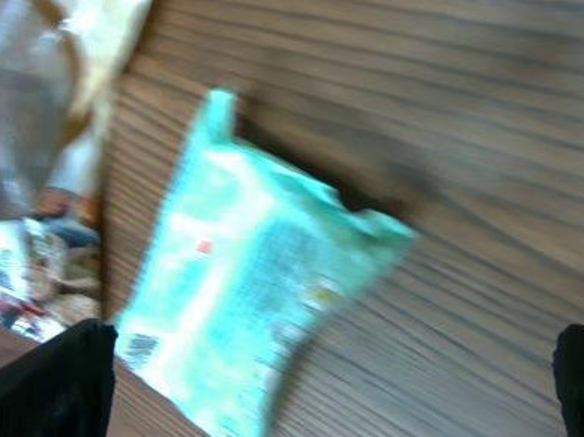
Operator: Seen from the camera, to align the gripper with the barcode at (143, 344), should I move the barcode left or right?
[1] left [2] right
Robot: [2]
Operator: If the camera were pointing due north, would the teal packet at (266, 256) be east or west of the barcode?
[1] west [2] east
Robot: [2]
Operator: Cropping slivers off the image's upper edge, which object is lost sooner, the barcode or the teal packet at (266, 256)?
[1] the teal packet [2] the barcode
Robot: [1]
